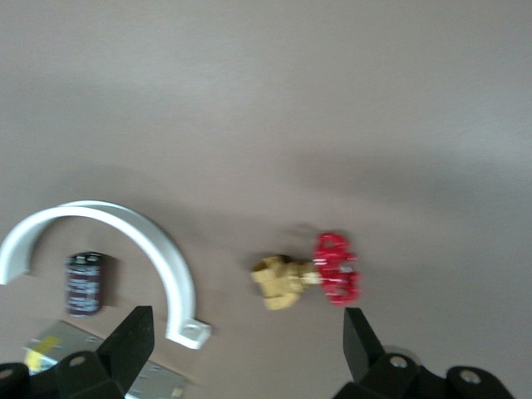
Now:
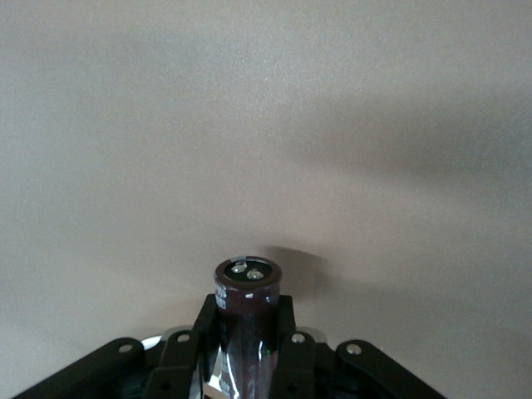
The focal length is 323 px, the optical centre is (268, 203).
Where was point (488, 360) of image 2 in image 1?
[283, 172]
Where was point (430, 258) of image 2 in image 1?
[240, 103]
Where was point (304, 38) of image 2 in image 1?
out of view
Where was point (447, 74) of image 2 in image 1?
out of view
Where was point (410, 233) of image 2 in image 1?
[226, 87]
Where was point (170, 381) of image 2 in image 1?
on the gripper
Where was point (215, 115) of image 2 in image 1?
[92, 12]
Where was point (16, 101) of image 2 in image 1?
out of view
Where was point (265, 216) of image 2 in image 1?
[133, 87]
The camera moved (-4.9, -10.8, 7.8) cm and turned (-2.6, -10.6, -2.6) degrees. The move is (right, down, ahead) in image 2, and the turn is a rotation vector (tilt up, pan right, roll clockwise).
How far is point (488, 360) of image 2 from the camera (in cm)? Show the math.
Same point in image 1: (283, 172)
Lens distortion: small
Without the rotation = (283, 172) rotated by (2.6, 10.6, 2.6) degrees = (346, 158)
Parallax in y = 158 - 360 = -202 px
Pixels from centre = 158 - 203 = -45 px
Depth = (focal length × move down - pixels from centre × move ahead) / parallax = (323 × (-10.8) - (-45) × 7.8) / (-202) = (-3488.4 - (-351)) / (-202) = -3137.4 / (-202) = 15.5 cm
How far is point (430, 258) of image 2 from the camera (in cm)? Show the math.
Same point in image 1: (240, 103)
Lens distortion: small
Without the rotation = (240, 103) rotated by (2.6, 10.6, 2.6) degrees = (305, 87)
Parallax in y = 87 - 258 = -171 px
Pixels from centre = 87 - 203 = -116 px
Depth = (focal length × move down - pixels from centre × move ahead) / parallax = (323 × (-10.8) - (-116) × 7.8) / (-171) = (-3488.4 - (-904.8)) / (-171) = -2583.6 / (-171) = 15.1 cm
